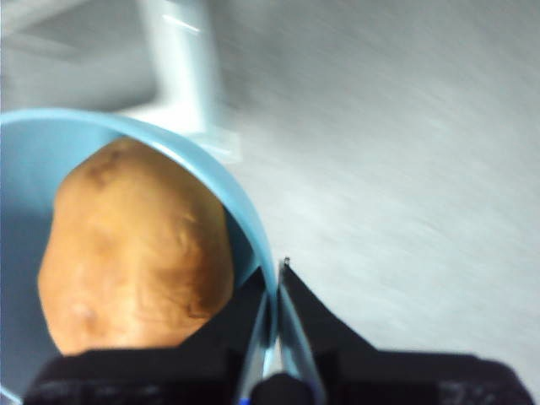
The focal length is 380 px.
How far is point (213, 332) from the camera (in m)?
0.086
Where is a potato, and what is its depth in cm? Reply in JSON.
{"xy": [136, 272], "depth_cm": 11.4}
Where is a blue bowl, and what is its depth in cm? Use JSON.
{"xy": [47, 141], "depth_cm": 14.0}
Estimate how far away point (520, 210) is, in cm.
24.2
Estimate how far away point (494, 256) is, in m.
0.254
